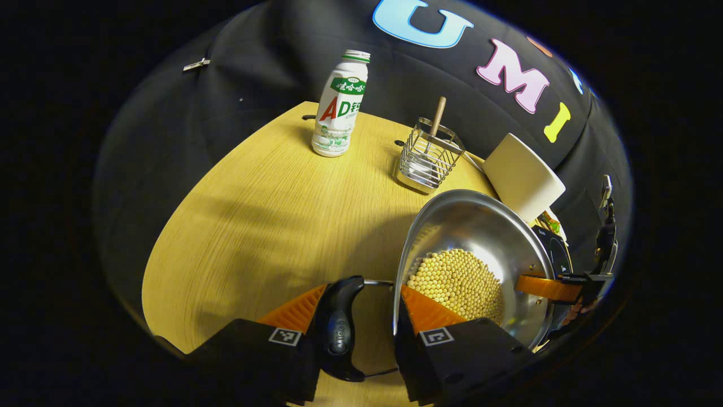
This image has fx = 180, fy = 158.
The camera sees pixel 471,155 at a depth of 525 millimeters.
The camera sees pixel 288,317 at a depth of 81 millimeters.
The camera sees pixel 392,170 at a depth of 305 millimeters.
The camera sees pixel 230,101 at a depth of 368 millimeters.
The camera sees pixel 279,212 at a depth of 183 millimeters.
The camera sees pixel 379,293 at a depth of 155 millimeters.
